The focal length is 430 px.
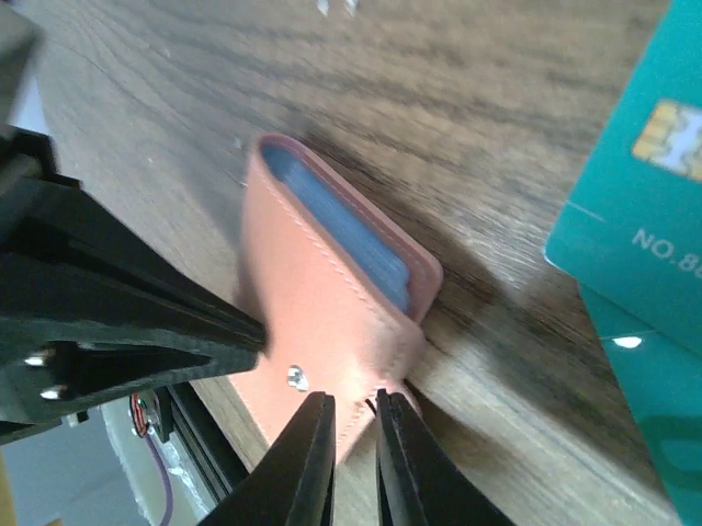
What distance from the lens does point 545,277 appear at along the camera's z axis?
84 millimetres

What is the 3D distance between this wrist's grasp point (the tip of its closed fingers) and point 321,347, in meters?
0.030

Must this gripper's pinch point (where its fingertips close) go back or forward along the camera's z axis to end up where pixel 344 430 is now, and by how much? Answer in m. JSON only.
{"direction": "forward", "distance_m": 0.030}

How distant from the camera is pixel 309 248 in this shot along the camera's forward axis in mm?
112

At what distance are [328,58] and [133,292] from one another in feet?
0.287

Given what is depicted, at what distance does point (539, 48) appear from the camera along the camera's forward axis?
0.244 feet

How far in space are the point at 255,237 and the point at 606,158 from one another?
98mm

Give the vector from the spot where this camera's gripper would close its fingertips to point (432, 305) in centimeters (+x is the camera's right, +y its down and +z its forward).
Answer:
(2.0, -2.4, 1.4)

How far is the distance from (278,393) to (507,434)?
0.081 metres

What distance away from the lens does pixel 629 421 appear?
0.259 feet

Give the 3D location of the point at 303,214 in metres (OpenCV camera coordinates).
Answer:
(-0.012, -0.013, 0.112)

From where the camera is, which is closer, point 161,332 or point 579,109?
point 579,109

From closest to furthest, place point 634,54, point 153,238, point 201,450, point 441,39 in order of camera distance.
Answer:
point 634,54 → point 441,39 → point 153,238 → point 201,450

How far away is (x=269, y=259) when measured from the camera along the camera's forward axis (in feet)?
0.434

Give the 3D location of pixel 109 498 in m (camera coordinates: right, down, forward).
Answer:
(-1.748, 1.716, 3.086)

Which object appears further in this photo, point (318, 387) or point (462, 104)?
point (318, 387)

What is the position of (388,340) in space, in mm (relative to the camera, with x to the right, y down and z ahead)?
(9, 18, 97)

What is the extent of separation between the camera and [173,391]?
0.348 meters

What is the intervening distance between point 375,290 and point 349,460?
0.092 meters

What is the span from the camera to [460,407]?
0.111 m

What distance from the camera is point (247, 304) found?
155 millimetres

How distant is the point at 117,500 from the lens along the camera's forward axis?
10.106 feet

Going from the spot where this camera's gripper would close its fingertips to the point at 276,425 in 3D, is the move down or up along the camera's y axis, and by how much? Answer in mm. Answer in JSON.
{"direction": "down", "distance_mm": 26}

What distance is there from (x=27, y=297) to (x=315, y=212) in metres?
0.077

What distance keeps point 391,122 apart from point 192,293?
0.083 metres

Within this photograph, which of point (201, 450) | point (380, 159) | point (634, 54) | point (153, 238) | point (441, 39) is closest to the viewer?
point (634, 54)

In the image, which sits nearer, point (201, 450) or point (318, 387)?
point (318, 387)
